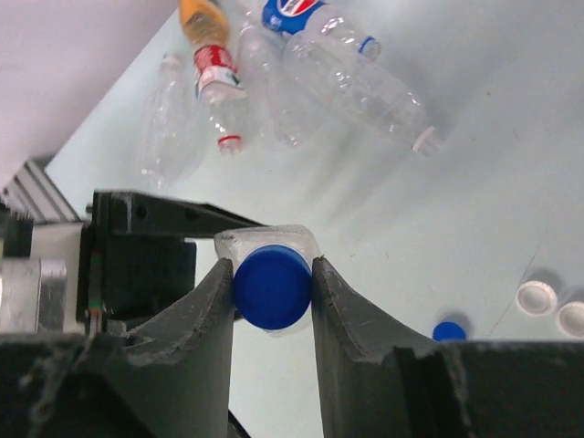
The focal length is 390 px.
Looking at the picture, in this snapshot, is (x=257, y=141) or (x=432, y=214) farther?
(x=257, y=141)

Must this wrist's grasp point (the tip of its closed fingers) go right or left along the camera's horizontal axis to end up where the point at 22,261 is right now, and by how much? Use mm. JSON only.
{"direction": "left", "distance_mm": 92}

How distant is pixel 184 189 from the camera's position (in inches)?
21.44

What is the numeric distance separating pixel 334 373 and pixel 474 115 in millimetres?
424

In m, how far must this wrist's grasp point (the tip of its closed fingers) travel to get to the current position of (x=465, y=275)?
0.306

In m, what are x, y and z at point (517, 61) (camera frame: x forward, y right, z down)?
(0.440, 0.249, -0.174)

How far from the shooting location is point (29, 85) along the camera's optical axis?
0.618m

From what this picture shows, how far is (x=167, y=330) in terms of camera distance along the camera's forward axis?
0.081 metres

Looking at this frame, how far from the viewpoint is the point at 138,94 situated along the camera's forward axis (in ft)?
2.082

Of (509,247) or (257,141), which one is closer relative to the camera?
(509,247)

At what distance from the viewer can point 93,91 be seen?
0.698 meters

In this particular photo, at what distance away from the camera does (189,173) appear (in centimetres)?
55.0

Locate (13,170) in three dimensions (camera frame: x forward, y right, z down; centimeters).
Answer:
(67.8, -50.1, -8.8)

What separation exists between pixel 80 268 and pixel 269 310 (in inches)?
4.43

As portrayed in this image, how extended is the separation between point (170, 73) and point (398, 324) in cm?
58.0

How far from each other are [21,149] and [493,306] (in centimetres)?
75.6

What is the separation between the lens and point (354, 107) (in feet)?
1.423

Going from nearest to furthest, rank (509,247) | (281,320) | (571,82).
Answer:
(281,320)
(509,247)
(571,82)

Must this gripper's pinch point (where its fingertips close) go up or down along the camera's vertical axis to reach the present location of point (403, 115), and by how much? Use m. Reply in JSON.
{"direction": "up", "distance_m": 0.127}

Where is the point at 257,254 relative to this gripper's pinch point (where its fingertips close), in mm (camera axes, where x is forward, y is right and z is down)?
(-11, -5, -6)

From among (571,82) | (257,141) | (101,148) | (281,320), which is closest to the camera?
(281,320)

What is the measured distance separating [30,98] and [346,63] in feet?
1.734

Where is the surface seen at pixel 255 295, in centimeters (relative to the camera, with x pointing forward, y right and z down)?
(13.7, -1.3, 2.7)

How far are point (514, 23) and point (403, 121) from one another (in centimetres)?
18.7

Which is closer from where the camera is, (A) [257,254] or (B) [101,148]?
(A) [257,254]

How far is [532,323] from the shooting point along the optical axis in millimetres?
364

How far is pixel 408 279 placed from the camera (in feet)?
1.350
